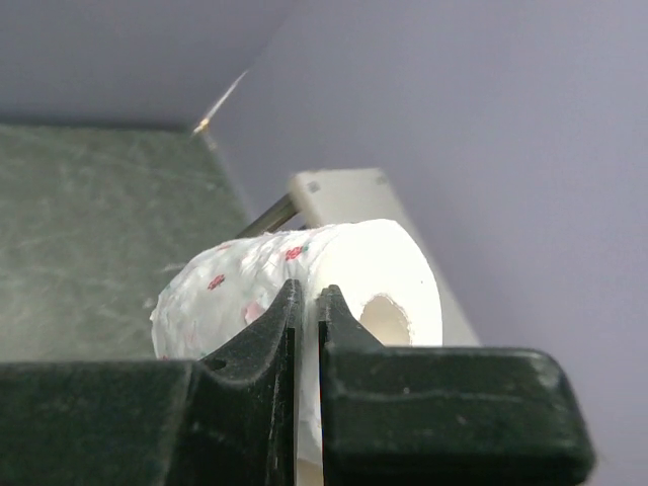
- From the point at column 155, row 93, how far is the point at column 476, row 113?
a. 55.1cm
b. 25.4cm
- a
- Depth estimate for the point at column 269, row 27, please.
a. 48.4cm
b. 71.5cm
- b
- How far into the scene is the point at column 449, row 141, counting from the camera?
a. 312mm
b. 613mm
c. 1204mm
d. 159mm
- b
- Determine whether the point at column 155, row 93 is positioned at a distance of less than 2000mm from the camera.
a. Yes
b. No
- a
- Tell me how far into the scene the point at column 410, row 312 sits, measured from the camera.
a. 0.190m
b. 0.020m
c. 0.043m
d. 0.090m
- a
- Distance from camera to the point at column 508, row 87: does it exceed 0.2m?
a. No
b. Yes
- b
